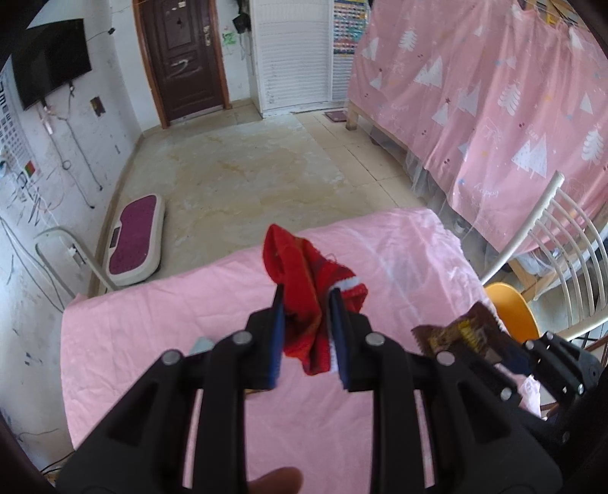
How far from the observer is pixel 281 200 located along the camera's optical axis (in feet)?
4.619

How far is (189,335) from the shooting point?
204 mm

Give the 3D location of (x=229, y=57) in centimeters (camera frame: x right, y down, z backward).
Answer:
(-85.5, -202.5, -189.8)

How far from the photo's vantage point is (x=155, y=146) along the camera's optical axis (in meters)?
1.958

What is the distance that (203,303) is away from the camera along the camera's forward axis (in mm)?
225

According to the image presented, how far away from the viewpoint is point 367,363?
0.218ft

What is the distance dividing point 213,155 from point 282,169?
656mm

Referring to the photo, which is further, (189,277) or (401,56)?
(401,56)

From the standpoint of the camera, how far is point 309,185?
4.874 feet

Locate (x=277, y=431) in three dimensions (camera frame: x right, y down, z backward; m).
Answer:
(-0.025, 0.165, -0.150)

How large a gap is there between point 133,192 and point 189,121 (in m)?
1.249

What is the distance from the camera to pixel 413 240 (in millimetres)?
263

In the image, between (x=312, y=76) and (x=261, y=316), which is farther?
(x=312, y=76)

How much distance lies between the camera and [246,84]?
2250mm

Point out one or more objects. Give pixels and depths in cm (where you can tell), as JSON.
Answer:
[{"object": "white band", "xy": [350, 284]}, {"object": "pale tiled floor", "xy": [247, 171], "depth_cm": 159.1}, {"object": "pink tree-printed curtain", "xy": [494, 95]}, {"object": "pink wrinkled cloth", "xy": [134, 339], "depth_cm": 19.2}, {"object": "purple-topped scale", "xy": [135, 239], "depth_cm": 105.9}]

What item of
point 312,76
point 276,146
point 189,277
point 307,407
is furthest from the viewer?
point 312,76

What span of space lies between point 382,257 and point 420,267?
0.150 feet

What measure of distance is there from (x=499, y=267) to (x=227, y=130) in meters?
2.326
